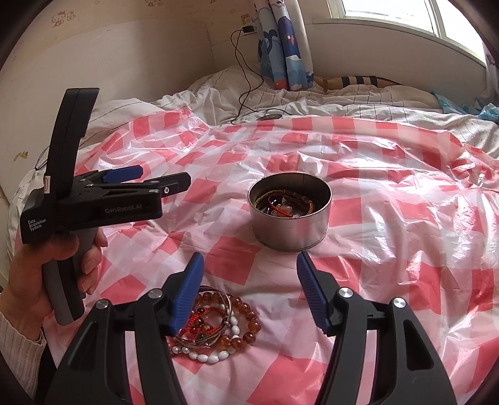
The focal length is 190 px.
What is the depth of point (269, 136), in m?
0.444
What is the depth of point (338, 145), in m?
0.351
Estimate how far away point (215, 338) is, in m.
0.139
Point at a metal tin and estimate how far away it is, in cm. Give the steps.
Pixel: (279, 234)
Opposite edges: (250, 212), (329, 212)
Span in pixels = 329 - 250 = 79 px
Actual span ~ 8.7 cm
Depth = focal length * actual span / span in pixels = 190 * 8.7 / 79 = 20.9 cm
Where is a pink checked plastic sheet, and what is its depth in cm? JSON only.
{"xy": [414, 218], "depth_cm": 16.8}
